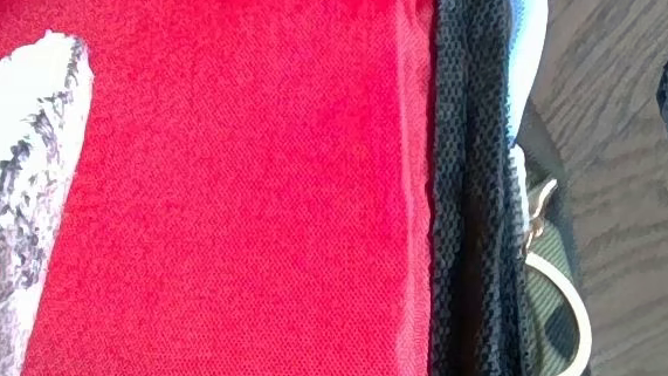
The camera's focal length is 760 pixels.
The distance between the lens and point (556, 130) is 25.0 cm.
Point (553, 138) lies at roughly 25.3 cm from the camera.
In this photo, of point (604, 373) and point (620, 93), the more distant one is point (604, 373).
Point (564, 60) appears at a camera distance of 22.8 cm.
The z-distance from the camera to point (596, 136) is 24.9 cm.
